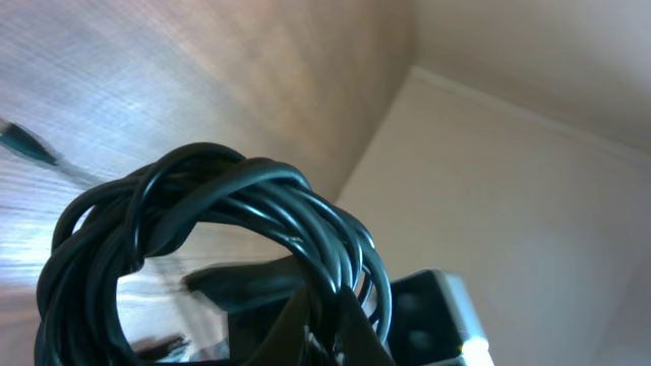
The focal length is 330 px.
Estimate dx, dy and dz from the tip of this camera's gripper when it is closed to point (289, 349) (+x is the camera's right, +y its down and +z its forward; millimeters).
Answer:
(-6, -4, -36)

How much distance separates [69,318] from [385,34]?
65.8 centimetres

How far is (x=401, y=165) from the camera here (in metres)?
0.86

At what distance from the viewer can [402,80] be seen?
0.87 meters

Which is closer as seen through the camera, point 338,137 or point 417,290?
point 417,290

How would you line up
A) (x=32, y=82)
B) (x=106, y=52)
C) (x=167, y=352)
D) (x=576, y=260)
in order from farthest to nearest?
(x=576, y=260) → (x=167, y=352) → (x=106, y=52) → (x=32, y=82)

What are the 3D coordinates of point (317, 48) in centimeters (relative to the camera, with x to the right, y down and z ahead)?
(-1.1, -18.8, 45.5)

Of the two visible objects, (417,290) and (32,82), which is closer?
(417,290)

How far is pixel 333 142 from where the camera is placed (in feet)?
2.17

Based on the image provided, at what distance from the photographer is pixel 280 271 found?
0.469ft

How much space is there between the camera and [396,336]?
168 mm

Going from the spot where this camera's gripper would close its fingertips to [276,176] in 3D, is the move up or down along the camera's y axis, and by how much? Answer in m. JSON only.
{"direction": "up", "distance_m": 0.036}

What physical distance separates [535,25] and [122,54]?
640 mm

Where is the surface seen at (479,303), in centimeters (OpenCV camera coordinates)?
(35.5, 27.7, 75.9)

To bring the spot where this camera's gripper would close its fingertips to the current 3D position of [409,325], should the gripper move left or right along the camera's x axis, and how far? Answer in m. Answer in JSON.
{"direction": "right", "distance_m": 0.043}

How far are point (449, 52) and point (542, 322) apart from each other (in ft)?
2.13

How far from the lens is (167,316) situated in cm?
45.2

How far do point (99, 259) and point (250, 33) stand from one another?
305mm

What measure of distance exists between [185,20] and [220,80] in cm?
7.0

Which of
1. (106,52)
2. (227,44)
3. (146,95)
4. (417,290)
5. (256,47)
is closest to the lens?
(417,290)

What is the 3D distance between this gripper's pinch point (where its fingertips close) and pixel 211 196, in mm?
44

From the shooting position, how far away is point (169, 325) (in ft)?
1.53

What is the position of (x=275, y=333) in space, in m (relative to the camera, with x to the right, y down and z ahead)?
(-0.010, 0.029, 0.064)

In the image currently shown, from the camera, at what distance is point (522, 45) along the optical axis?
628mm

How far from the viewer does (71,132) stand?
0.23 metres

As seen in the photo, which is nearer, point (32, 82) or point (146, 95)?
point (32, 82)

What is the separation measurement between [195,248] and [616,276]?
85.0 centimetres
